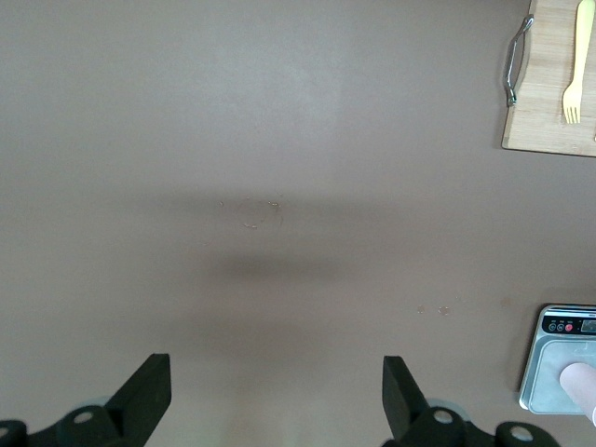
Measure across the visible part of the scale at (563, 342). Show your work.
True span ≈ 19.8 cm
Edges: (549, 414), (576, 304)
Apparent span = √((576 − 549)² + (414 − 304)²) = 113 px
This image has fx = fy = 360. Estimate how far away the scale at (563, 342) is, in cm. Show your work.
Distance = focal length × true span ÷ apparent span = 360 × 19.8 ÷ 113 = 63.1 cm
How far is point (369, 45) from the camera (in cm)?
49.1
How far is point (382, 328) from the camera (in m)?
0.60
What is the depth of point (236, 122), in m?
0.51
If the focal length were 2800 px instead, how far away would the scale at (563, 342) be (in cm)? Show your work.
Distance = focal length × true span ÷ apparent span = 2800 × 19.8 ÷ 113 = 490.6 cm
